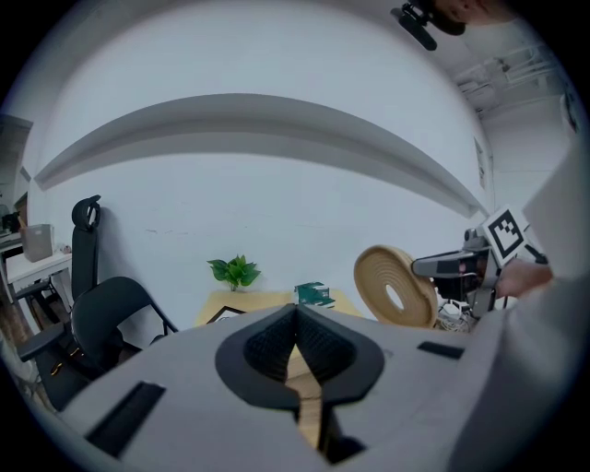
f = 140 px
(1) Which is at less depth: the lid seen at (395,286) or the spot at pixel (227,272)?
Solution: the lid seen at (395,286)
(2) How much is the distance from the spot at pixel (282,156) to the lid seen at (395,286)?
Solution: 58.1cm
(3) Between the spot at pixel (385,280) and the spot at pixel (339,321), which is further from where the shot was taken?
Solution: the spot at pixel (385,280)
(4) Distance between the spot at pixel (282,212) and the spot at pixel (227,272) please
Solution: 32.6cm
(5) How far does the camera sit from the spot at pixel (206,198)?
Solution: 50.5cm
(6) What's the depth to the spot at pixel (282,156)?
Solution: 53.1cm
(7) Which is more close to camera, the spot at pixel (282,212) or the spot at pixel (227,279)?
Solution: the spot at pixel (227,279)
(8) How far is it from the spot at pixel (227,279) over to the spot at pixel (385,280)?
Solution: 50.9cm
